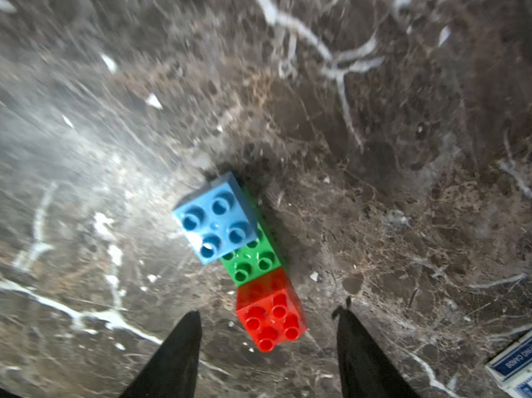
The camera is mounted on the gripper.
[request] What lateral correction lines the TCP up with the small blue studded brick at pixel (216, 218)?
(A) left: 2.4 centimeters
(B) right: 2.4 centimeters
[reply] (A) left: 2.4 centimeters
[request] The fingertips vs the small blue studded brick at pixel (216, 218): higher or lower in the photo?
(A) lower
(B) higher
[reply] (A) lower
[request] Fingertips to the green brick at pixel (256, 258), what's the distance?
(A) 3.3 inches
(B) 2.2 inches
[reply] (B) 2.2 inches
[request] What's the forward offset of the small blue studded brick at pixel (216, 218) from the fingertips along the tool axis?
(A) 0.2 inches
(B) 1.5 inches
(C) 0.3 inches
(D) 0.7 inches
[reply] (B) 1.5 inches
